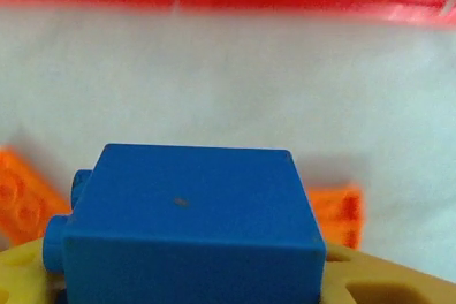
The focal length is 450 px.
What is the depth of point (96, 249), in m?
0.066
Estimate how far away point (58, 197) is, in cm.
22.7
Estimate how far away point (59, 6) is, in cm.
23.1
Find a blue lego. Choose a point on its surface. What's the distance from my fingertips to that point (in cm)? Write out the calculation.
Where the fingertips would meet: at (176, 262), depth: about 9.3 cm
Blue lego: at (189, 250), depth: about 6.5 cm
Ahead = object depth - fingertip depth = 6.5 - 9.3 = -2.8 cm
Right of the fingertips: about 0.1 cm
Down from the fingertips: about -1.2 cm
Total distance = sqrt(ahead^2 + right^2 + down^2) = sqrt((-2.8)^2 + 0.1^2 + (-1.2)^2) = 3.0 cm
